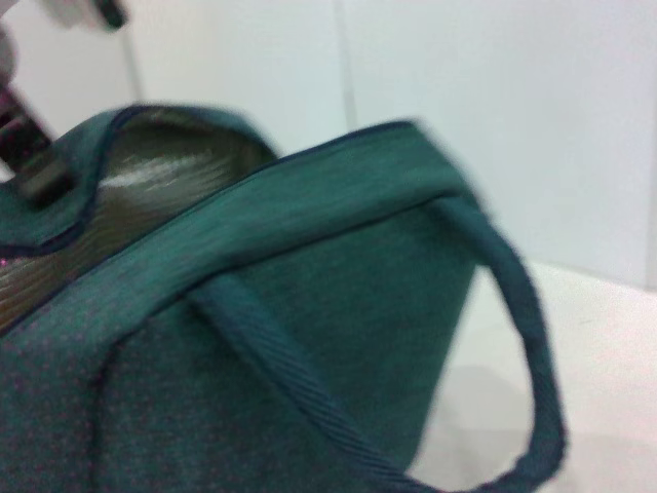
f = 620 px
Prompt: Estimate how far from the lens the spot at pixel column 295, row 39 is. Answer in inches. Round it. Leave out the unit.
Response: 31

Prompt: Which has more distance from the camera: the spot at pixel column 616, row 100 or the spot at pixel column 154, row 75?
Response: spot at pixel column 154, row 75

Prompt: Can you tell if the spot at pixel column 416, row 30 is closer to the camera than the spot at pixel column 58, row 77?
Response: yes

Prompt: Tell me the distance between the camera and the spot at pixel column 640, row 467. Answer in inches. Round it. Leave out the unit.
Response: 14

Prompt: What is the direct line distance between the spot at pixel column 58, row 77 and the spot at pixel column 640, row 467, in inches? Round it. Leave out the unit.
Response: 51

